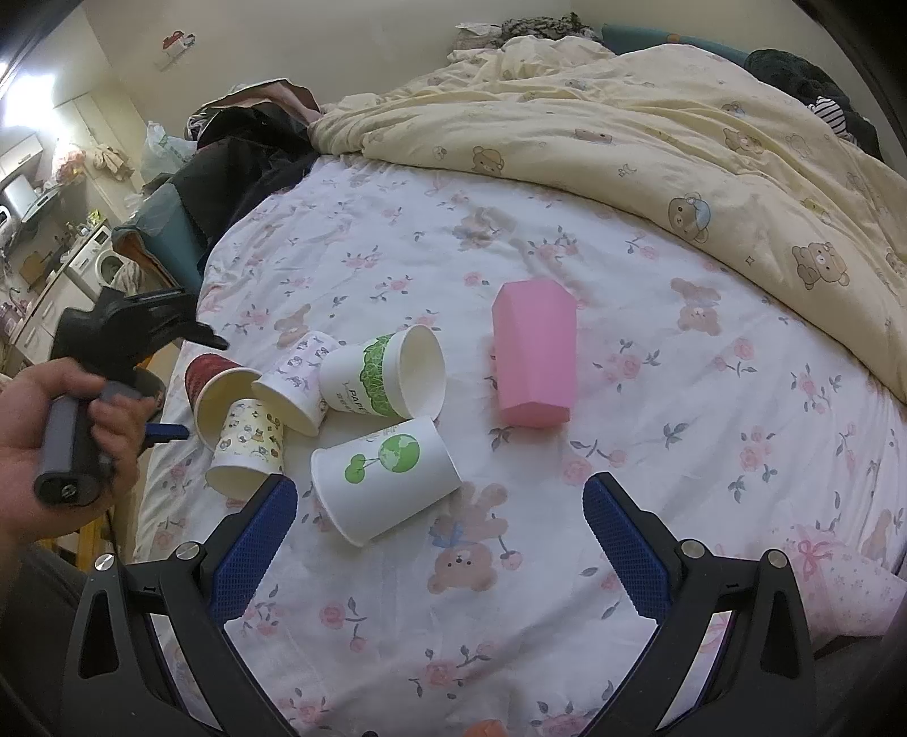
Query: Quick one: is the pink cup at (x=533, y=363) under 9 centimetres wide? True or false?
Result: true
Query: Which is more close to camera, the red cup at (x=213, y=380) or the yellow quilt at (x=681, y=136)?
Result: The red cup is the nearer one.
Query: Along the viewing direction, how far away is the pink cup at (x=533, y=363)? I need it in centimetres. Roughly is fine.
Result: About 22 centimetres from the camera.
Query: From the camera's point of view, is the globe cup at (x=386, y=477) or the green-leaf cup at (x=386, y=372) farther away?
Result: Probably the green-leaf cup.
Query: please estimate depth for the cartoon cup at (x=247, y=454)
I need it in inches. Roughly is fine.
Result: I'd estimate 9 inches.
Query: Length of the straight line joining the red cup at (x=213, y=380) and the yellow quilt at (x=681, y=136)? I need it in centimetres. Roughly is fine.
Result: ~63 centimetres
